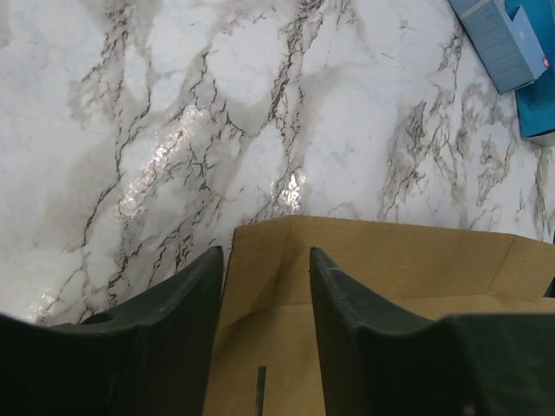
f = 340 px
Query: If you swept your gaze across the photo from one side edge to the other, which edge, left or right, should you start from to reach the cardboard at (436,272) as late as possible?
Result: left
Query: Splitting the image down the middle, would the left piece hold more or less of the cardboard at (436,272) than the right piece?
Result: less
